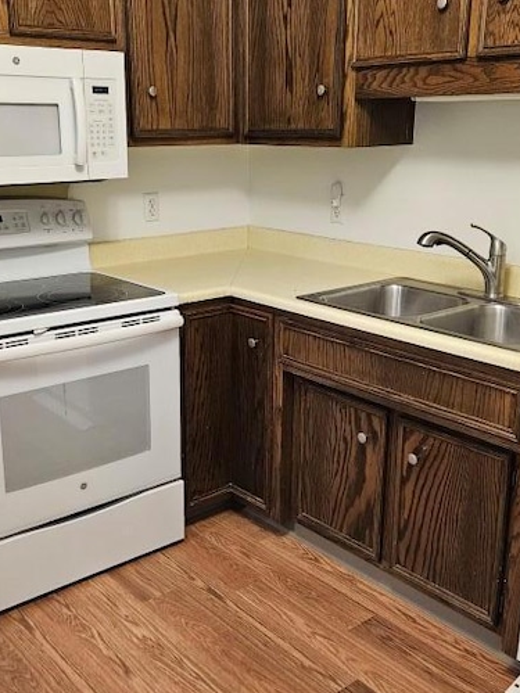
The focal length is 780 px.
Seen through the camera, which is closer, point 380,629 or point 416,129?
point 380,629

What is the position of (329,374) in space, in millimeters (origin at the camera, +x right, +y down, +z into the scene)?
(212, 87, 2409)

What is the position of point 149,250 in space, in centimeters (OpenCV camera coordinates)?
(-44, -39, 310)

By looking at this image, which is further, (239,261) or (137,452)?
(239,261)

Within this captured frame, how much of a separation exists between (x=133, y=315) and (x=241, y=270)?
666mm

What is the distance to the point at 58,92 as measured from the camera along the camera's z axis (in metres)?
2.38

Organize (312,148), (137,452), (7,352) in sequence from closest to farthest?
(7,352), (137,452), (312,148)

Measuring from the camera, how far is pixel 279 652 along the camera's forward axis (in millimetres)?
2167

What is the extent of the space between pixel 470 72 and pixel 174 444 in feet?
4.77

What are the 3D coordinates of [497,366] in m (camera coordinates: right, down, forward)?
(0.58, 0.05, 1.93)

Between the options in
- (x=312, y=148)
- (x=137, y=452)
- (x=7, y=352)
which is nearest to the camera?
(x=7, y=352)

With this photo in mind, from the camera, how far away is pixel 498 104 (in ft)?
8.11

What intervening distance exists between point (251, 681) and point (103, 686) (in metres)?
0.39

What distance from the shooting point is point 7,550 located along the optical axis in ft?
7.37

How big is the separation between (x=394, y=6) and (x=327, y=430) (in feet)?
4.27

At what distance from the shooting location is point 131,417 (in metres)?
2.46

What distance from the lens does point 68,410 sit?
2.31 m

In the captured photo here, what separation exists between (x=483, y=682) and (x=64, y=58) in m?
2.14

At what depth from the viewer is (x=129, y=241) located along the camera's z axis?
3.04 meters

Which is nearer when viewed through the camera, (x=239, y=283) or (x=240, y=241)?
(x=239, y=283)

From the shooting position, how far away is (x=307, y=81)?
8.70 ft

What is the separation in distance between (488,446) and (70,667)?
126 cm

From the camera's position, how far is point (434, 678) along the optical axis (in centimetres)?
208
